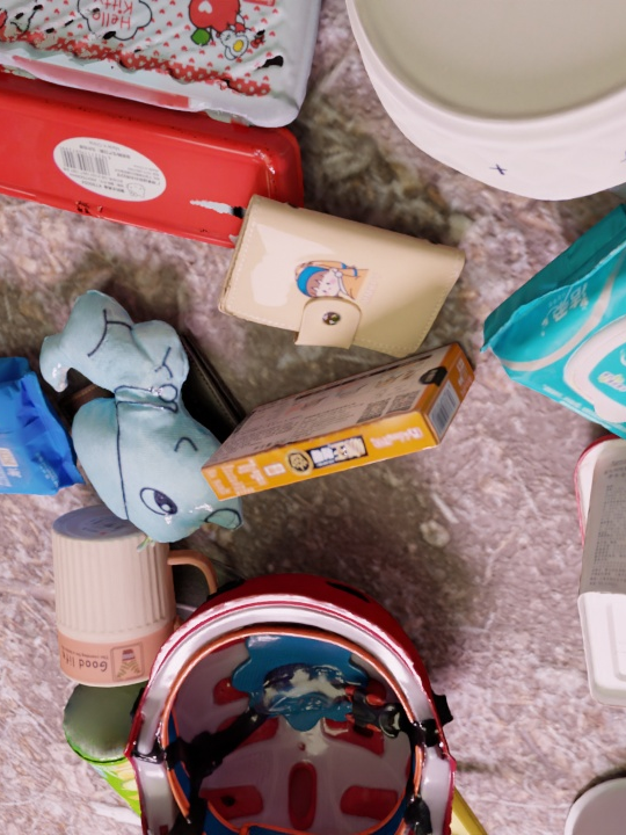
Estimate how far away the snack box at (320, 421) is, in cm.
61.0
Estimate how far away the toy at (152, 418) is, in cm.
66.8
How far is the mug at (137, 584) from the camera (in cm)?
74.4
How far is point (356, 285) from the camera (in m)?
0.56
